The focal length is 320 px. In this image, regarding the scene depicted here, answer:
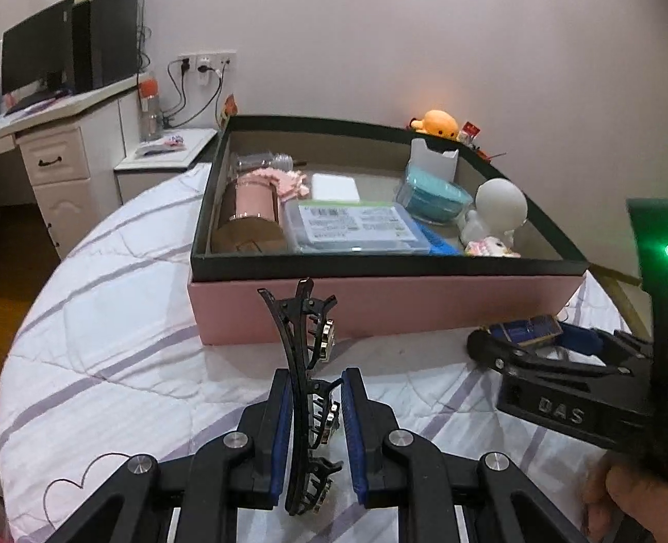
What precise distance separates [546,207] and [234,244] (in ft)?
6.263

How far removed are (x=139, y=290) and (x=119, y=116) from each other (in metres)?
1.087

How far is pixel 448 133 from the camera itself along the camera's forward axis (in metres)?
1.077

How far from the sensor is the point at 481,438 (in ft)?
0.461

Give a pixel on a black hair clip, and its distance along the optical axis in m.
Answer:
(305,385), 0.109 m

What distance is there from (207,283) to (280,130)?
23.4 cm

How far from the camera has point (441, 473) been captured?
0.060 metres

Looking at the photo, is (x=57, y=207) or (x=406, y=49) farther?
(x=406, y=49)

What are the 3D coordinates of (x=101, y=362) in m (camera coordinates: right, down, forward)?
(-0.123, 0.046, 0.130)

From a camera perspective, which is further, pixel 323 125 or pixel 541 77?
pixel 541 77

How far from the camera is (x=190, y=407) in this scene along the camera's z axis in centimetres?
12.8

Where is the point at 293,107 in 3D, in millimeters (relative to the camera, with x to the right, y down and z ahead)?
(-158, -682, 1181)

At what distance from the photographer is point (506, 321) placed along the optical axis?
0.677 feet

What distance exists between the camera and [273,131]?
30.8cm

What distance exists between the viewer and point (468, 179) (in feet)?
1.150

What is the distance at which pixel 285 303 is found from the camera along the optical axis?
0.389ft

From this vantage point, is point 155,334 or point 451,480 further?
point 155,334

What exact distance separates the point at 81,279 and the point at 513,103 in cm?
162.6
